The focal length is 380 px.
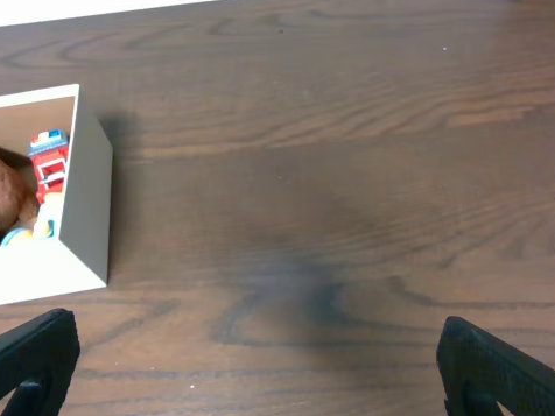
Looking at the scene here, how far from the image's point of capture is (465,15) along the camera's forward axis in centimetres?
59.6

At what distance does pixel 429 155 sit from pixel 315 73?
192mm

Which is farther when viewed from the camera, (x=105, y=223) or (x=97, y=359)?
(x=105, y=223)

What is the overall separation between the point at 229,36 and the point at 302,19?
12.1 centimetres

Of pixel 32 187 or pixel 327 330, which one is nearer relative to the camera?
pixel 327 330

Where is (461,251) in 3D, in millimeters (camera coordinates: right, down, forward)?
(180, 43, 385)

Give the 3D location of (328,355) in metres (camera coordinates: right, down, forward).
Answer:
(0.043, 0.128, 0.332)

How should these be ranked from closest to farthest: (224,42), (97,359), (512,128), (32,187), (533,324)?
(97,359), (533,324), (32,187), (512,128), (224,42)

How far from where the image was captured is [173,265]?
1.235ft

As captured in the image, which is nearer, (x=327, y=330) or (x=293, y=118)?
(x=327, y=330)

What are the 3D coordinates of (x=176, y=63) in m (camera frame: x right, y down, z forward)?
(-0.148, -0.212, 0.543)

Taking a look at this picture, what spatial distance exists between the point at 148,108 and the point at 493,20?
53.0 cm

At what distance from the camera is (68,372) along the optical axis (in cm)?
9.0

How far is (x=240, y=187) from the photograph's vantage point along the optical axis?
427 millimetres

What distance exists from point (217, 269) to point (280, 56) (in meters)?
0.338

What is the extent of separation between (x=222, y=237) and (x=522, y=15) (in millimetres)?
576

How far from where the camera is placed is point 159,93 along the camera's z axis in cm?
50.9

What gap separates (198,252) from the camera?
384 mm

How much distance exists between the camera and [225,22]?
594mm

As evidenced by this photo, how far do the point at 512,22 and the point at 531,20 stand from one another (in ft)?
0.095

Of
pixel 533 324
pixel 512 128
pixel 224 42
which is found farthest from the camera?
pixel 224 42

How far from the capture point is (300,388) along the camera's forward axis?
318mm

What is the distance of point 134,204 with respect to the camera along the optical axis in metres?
0.415
